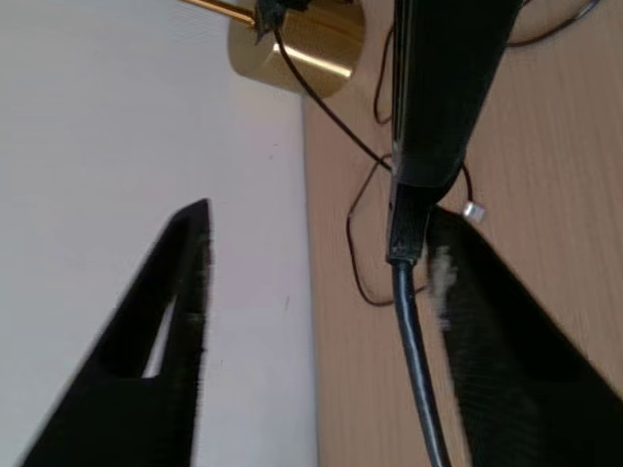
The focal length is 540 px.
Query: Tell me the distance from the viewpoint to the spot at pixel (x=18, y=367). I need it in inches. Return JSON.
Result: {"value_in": 15.5}
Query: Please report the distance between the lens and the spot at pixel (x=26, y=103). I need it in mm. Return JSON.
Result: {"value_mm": 445}
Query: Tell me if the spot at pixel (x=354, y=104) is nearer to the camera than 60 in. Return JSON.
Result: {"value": true}
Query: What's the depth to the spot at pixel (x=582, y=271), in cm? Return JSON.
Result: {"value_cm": 37.1}
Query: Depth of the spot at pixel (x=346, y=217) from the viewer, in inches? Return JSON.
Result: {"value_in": 22.2}
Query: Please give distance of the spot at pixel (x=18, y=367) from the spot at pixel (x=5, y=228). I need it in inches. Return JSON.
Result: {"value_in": 4.3}
